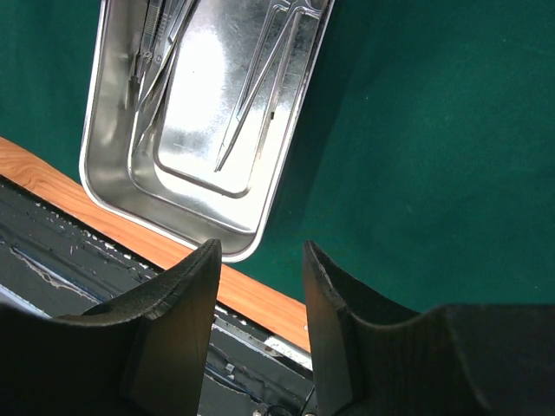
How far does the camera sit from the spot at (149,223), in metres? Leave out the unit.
0.249
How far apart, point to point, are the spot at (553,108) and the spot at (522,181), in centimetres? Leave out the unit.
4.4
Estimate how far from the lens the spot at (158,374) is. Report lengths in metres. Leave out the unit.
0.071
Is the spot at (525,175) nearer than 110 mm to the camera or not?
No
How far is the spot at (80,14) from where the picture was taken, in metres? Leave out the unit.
0.287
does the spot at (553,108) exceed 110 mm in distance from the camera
Yes
